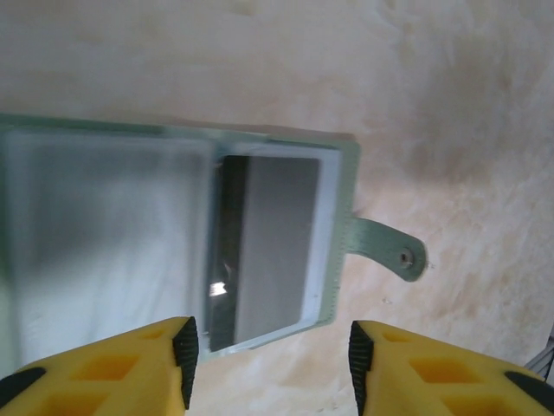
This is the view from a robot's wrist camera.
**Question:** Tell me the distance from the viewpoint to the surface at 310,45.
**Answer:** 15.0cm

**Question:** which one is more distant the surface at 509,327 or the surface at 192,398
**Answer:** the surface at 509,327

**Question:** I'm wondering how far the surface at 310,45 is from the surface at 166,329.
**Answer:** 13.0cm

